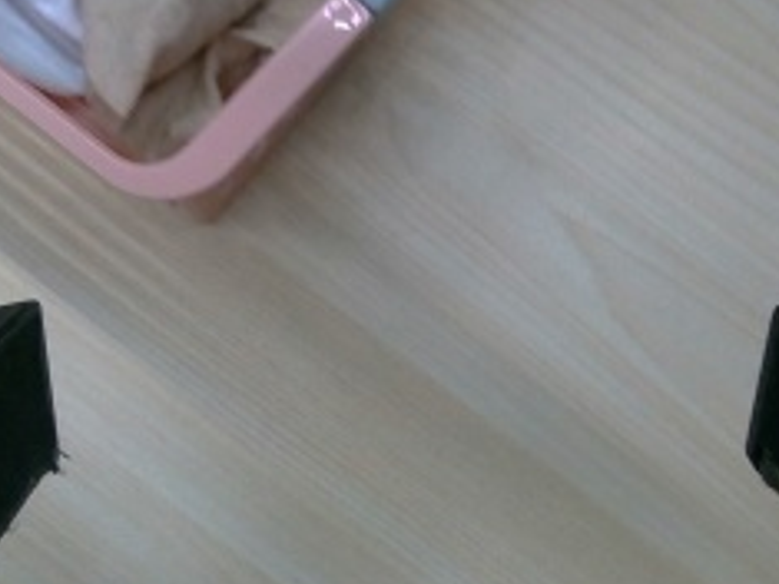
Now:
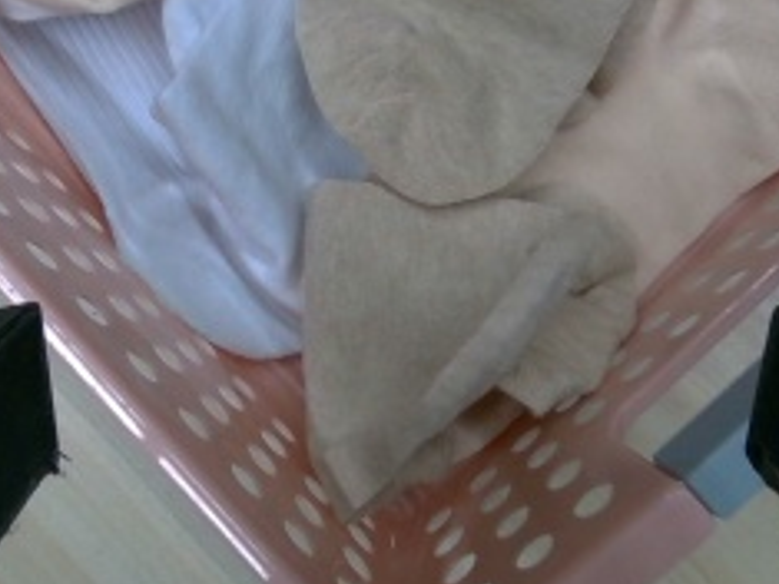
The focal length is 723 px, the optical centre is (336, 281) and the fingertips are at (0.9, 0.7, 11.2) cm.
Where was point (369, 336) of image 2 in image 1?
[136, 21]
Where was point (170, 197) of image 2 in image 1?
out of view
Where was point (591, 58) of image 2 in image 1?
out of view
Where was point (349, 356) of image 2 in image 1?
[119, 33]
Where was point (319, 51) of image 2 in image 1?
out of view
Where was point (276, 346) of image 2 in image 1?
[76, 83]
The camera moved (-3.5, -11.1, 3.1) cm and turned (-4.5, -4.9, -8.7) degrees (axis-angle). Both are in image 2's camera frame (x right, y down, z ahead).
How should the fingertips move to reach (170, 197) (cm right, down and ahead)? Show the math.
Match in image 1: out of view, so can't triangulate
Depth ≈ 19.6 cm
Right of the camera = (x - centre x) × depth / focal length = (170 - 336) × 19.6 / 723 = -4.5 cm
Down from the camera = (y - centre y) × depth / focal length = (197 - 281) × 19.6 / 723 = -2.3 cm
Offset = (right, down, depth) - fingertips = (-4.5, -2.3, 19.6) - (0.9, 0.7, 11.2) = (-5.4, -3.0, 8.4) cm
Is that point where the fingertips would close? no
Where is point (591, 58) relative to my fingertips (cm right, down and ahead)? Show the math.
Match in image 1: out of view, so can't triangulate
Depth ≈ 17.7 cm
Right of the camera = (x - centre x) × depth / focal length = (591 - 336) × 17.7 / 723 = 6.2 cm
Down from the camera = (y - centre y) × depth / focal length = (58 - 281) × 17.7 / 723 = -5.5 cm
Offset = (right, down, depth) - fingertips = (6.2, -5.5, 17.7) - (0.9, 0.7, 11.2) = (5.3, -6.2, 6.5) cm
Is that point where the fingertips would close? no
